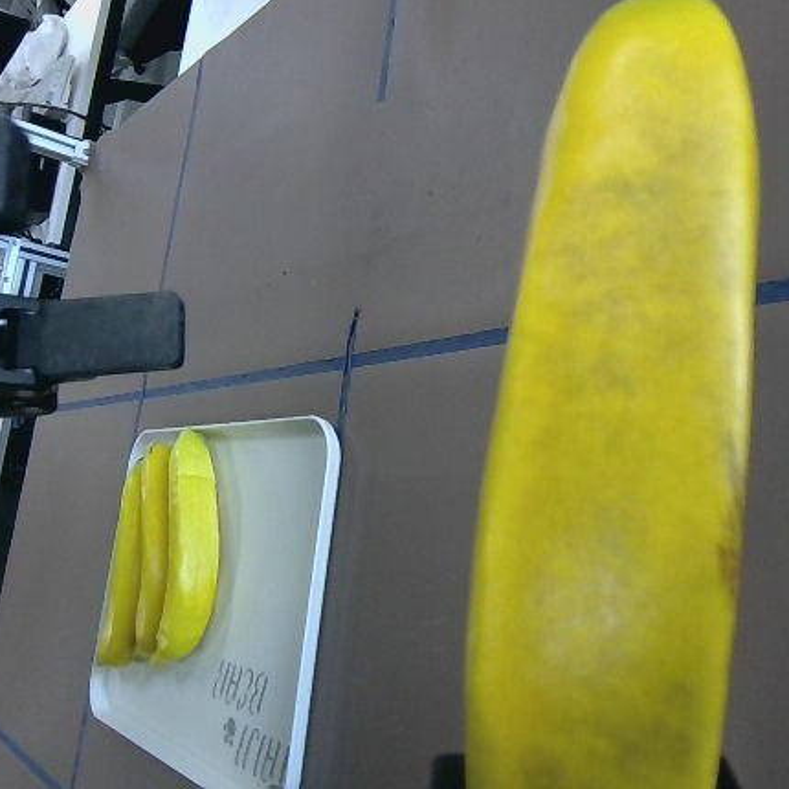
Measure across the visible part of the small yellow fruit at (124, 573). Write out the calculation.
Actual span: about 17.5 cm
Edges: (113, 664), (138, 464)
Span in pixels = sqrt((138 - 113)^2 + (664 - 464)^2) = 202 px
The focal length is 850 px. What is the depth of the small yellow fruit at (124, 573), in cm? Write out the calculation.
Depth = focal length * actual span / span in pixels = 850 * 17.5 / 202 = 73.6 cm
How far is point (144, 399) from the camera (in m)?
0.898
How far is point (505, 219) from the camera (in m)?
0.514
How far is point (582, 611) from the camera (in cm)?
10.5
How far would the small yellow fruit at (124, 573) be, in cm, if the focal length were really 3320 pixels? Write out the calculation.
Depth = focal length * actual span / span in pixels = 3320 * 17.5 / 202 = 287.6 cm
